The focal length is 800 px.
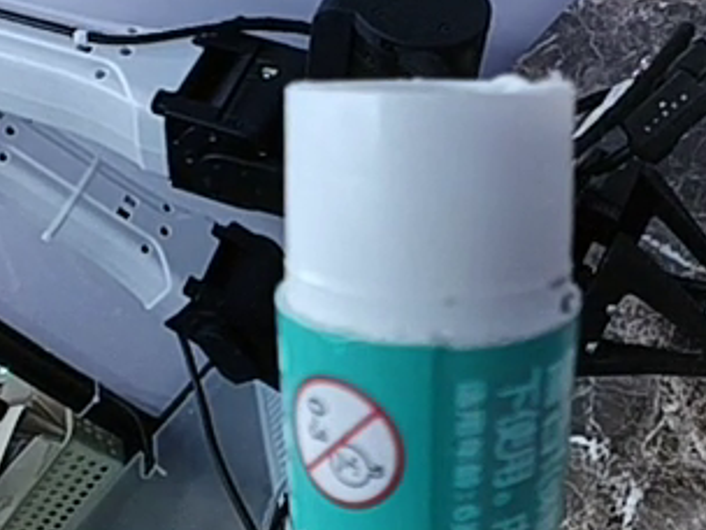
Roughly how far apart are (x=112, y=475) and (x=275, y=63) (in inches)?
23.57

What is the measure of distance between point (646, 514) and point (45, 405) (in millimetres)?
694

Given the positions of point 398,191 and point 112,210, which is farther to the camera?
point 112,210

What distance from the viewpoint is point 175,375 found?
825mm

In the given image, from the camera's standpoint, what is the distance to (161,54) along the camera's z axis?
0.38m

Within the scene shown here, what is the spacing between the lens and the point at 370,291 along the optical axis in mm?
51

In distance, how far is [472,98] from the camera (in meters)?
0.05

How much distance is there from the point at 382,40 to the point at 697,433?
0.23 meters

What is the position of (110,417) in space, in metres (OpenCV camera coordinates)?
(-0.258, 0.161, 0.812)

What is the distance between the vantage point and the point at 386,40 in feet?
0.97

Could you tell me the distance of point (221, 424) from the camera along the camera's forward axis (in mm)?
718

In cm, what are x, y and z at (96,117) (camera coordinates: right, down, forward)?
(-12.9, -7.2, 38.1)

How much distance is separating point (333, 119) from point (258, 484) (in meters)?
0.59

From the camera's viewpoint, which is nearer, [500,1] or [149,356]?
[500,1]

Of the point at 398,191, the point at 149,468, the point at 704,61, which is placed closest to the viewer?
the point at 398,191

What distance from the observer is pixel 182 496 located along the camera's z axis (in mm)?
693

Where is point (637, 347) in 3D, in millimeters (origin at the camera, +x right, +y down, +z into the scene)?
(123, 37, 330)

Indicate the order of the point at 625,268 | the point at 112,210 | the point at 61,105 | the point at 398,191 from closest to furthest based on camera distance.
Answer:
1. the point at 398,191
2. the point at 625,268
3. the point at 61,105
4. the point at 112,210

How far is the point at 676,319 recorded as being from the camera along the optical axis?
0.32 meters

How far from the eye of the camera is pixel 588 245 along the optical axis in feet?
1.08

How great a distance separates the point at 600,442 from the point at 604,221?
0.424 feet

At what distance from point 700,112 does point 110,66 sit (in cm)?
27.2

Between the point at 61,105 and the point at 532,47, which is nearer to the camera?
the point at 61,105
